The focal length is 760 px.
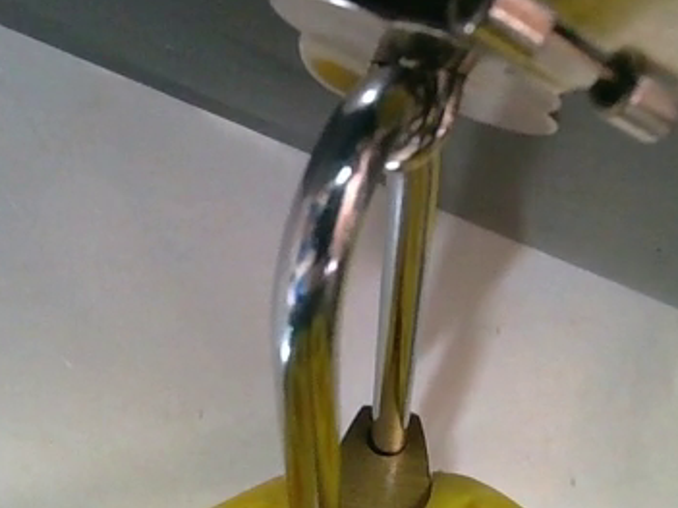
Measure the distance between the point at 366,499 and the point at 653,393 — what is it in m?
0.092

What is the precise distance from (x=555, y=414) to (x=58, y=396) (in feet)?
0.287

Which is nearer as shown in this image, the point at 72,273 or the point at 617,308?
the point at 72,273

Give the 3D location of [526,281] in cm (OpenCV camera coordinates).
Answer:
(3.3, 0.5, 13.3)

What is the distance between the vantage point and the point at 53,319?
9.6 centimetres

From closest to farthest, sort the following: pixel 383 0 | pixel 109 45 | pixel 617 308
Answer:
pixel 383 0
pixel 109 45
pixel 617 308

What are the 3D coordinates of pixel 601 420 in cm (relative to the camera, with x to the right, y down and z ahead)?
(5.1, 3.2, 14.6)

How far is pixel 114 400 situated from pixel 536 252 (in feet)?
0.245

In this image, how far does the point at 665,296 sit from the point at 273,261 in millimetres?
81

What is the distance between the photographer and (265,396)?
0.364 ft

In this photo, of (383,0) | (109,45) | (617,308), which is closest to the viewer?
(383,0)

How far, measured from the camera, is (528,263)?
0.436 feet

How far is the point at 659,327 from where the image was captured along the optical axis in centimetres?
15.2

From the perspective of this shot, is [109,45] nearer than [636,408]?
Yes

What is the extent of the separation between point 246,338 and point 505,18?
7.2 centimetres

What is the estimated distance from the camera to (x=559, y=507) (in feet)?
0.467

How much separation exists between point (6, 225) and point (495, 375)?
8.2 centimetres

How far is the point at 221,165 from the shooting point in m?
0.105

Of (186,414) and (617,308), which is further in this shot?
(617,308)

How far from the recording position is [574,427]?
5.62 inches

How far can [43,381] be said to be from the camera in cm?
9.6

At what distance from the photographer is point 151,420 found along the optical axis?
103 mm

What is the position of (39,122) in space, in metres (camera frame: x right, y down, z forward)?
(-0.037, -0.016, 0.093)
